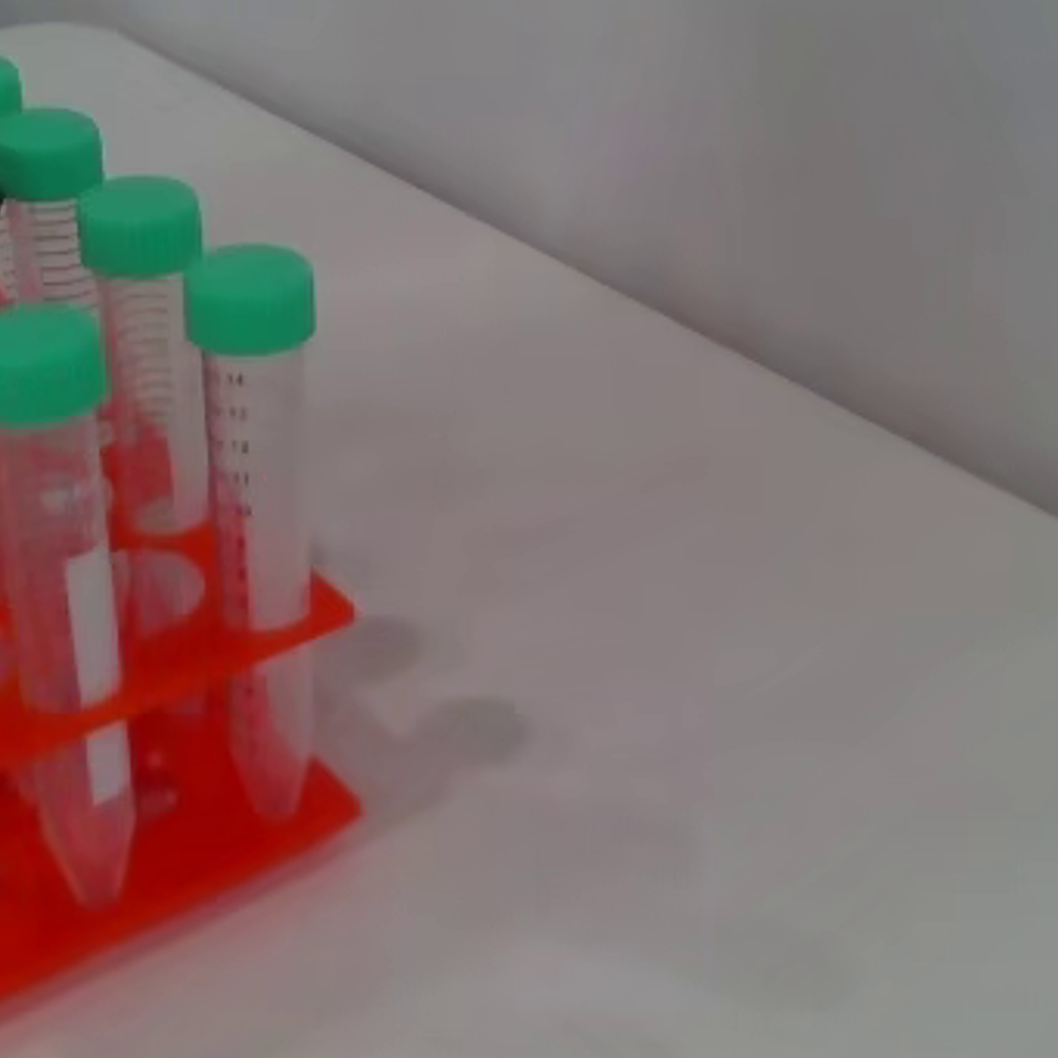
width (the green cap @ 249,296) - 0.02 m
